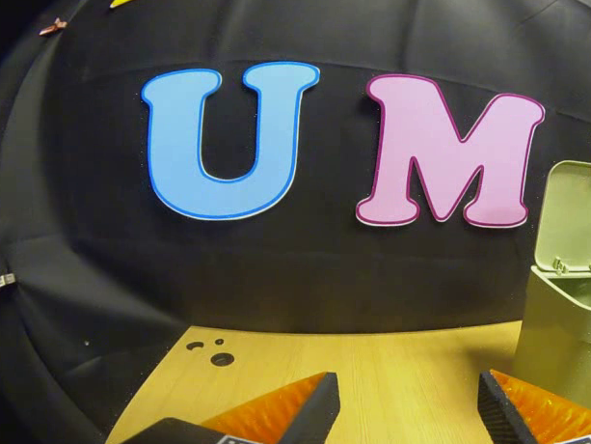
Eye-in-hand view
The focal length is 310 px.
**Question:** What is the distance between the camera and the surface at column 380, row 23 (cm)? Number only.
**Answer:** 42.4

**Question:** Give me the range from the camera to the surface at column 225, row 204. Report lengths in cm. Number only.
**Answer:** 54.0

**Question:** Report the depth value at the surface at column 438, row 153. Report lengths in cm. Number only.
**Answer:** 46.9

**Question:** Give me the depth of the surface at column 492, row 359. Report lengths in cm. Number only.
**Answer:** 47.8

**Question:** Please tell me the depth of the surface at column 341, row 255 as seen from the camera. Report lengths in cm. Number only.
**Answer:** 56.2

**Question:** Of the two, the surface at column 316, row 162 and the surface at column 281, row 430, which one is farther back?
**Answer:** surface at column 316, row 162

